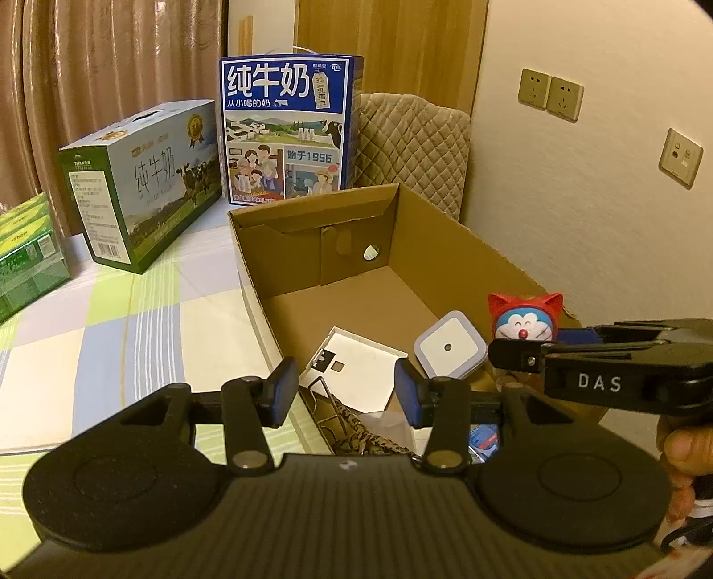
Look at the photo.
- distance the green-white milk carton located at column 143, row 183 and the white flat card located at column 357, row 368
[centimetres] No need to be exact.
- Roughly 38 centimetres.
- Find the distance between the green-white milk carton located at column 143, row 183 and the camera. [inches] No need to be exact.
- Roughly 15 inches.
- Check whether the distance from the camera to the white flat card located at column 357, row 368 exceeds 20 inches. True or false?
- False.
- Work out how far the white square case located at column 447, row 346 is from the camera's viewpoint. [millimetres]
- Roughly 315 millimetres.
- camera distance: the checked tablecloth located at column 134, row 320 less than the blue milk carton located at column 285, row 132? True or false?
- True.
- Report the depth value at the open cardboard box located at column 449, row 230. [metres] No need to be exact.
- Roughly 0.34 metres.
